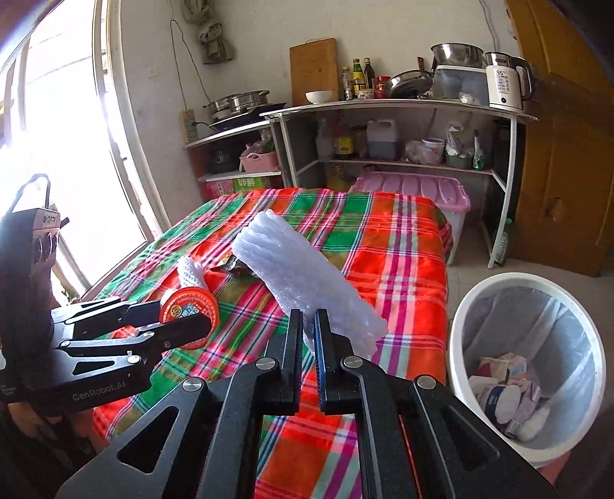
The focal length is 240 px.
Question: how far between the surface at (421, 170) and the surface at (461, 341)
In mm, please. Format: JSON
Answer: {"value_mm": 1139}

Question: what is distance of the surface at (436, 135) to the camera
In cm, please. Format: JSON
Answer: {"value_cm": 101.8}

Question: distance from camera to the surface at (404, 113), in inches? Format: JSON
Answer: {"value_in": 40.2}

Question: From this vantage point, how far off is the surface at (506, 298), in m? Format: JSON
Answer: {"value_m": 0.228}

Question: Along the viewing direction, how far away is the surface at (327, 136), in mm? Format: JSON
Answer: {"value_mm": 1168}

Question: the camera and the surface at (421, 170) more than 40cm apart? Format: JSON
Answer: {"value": true}

